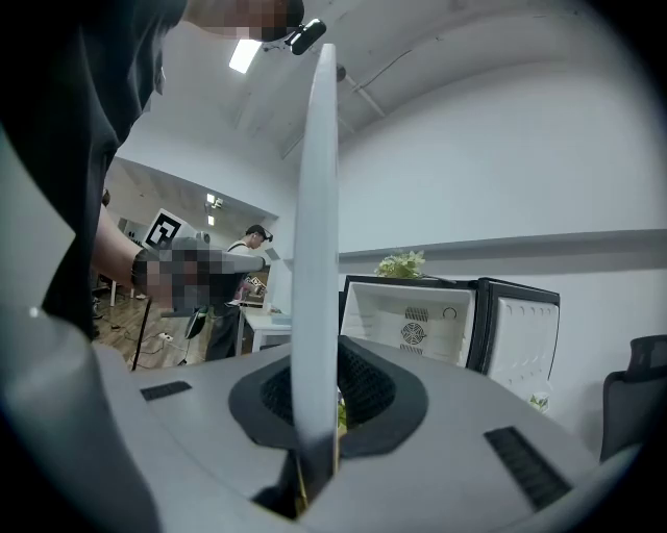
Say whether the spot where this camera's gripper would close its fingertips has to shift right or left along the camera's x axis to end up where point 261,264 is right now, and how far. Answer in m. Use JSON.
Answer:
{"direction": "left", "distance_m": 0.111}

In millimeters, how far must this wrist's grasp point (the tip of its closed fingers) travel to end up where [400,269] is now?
458

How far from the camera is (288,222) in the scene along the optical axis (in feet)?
8.124

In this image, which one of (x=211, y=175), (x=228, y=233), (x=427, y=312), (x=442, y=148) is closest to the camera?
(x=427, y=312)

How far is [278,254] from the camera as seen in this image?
2.286m

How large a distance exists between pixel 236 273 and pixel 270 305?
1.799 meters

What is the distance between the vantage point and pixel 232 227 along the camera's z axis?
179.26 inches

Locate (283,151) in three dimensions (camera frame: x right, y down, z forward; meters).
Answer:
(-0.878, -1.948, 2.339)

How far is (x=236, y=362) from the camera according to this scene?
64mm

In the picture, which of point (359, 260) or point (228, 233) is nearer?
point (359, 260)

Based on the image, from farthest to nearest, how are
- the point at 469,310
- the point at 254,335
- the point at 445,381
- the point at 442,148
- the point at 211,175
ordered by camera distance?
the point at 211,175 → the point at 254,335 → the point at 442,148 → the point at 469,310 → the point at 445,381

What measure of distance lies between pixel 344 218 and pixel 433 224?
81.7 centimetres

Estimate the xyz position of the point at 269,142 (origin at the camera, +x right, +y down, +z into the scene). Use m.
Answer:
(-1.147, -2.141, 2.261)

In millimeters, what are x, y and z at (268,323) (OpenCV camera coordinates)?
(-623, 569, 1370)

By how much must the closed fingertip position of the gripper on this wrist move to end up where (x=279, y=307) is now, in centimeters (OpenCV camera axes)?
(-77.1, 58.4, 202.7)

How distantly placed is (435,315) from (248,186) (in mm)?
2642

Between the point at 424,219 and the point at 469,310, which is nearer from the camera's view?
the point at 469,310

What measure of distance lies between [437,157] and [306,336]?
1408 millimetres

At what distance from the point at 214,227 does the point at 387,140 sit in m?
5.229

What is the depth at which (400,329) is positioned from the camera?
1.918 feet

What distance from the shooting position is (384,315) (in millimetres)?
647

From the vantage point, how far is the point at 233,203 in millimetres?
2080

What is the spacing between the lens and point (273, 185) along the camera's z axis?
2337 mm

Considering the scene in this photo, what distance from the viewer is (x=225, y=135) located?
176.5cm

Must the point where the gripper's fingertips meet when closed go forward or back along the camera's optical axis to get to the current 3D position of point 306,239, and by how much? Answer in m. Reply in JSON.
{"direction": "back", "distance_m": 0.035}

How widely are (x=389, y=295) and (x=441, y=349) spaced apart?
28.4 cm

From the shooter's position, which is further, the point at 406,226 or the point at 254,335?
the point at 254,335
